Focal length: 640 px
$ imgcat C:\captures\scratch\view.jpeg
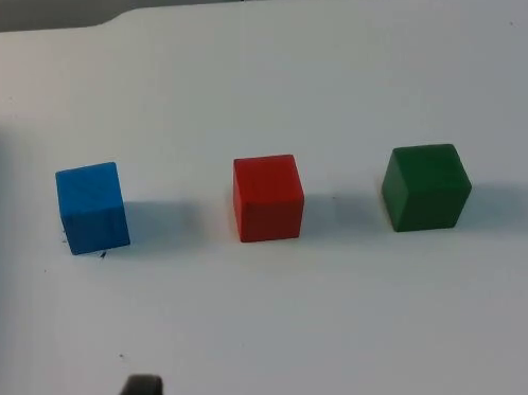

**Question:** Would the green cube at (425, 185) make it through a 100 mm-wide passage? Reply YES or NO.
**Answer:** YES

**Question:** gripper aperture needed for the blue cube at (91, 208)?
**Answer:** approximately 47 mm

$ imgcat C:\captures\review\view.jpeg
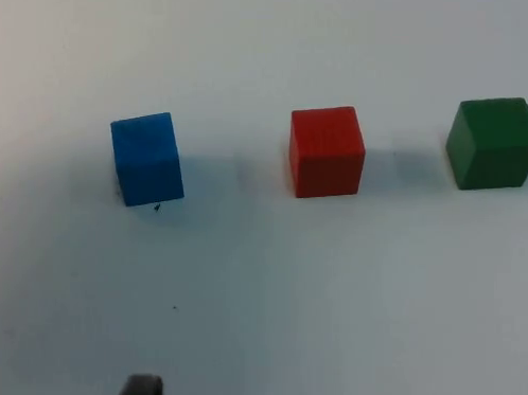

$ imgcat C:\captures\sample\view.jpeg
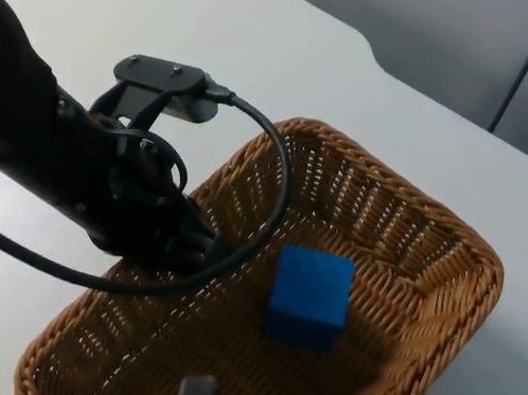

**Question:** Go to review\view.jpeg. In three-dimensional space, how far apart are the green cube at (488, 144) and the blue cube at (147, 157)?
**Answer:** approximately 245 mm

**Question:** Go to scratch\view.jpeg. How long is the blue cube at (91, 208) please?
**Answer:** approximately 68 mm

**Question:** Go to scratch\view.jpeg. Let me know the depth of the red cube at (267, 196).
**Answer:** approximately 487 mm

